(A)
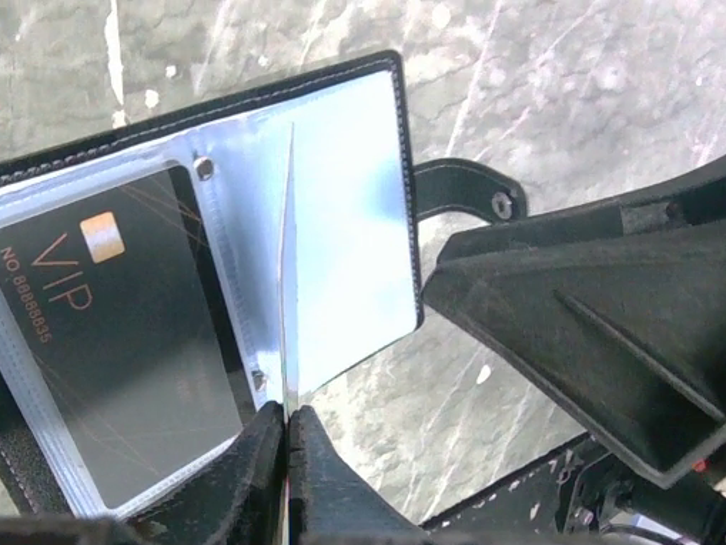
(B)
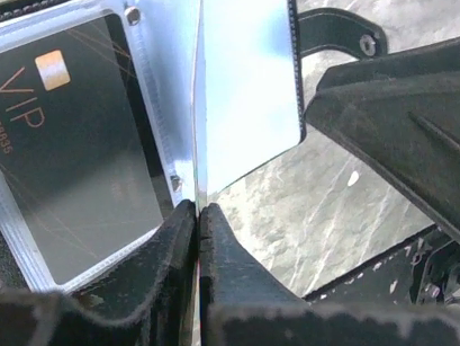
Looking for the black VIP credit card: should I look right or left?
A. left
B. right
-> A
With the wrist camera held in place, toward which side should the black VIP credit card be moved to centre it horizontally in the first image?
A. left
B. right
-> B
